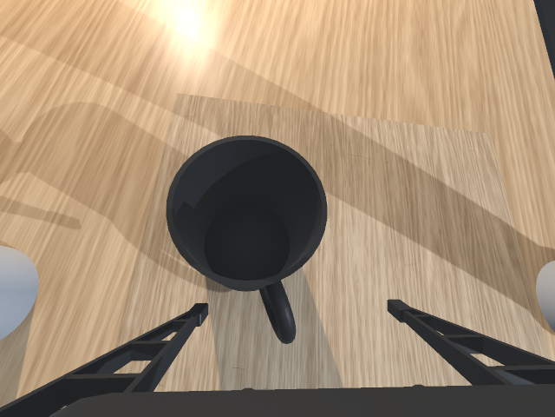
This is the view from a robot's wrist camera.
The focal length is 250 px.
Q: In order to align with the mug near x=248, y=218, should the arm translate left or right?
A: For the mug near x=248, y=218, it's left.
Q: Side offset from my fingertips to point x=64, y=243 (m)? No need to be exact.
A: Best guess: 0.20 m to the left.
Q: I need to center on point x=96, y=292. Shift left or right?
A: I'd say left.
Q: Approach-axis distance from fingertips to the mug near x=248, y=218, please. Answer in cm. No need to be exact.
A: Estimated 10 cm.
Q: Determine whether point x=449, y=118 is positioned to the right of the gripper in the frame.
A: yes
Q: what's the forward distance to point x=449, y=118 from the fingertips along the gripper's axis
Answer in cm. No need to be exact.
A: That'd be 18 cm.
